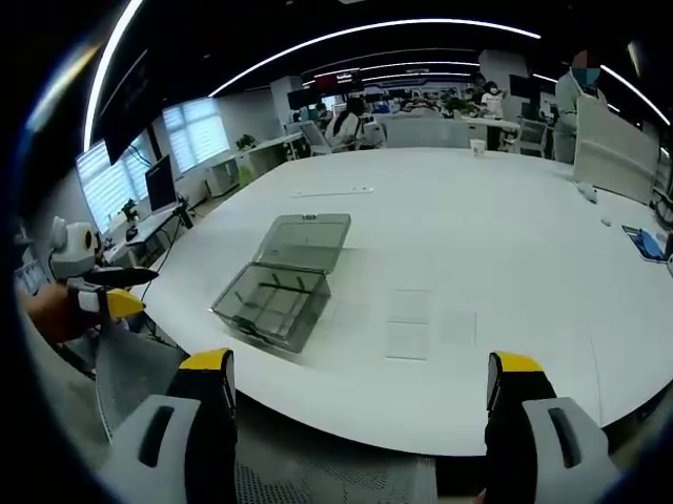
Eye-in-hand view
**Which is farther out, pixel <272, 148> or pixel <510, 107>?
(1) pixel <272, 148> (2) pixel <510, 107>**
1

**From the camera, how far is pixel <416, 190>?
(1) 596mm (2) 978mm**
1

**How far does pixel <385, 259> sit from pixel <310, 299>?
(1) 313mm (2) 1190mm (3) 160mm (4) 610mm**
3

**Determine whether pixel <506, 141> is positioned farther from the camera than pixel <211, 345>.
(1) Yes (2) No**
1

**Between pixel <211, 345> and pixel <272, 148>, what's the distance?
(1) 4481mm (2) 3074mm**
1

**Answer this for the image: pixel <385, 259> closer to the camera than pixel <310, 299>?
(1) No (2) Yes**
1

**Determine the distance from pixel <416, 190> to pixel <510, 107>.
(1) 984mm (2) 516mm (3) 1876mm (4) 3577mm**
4

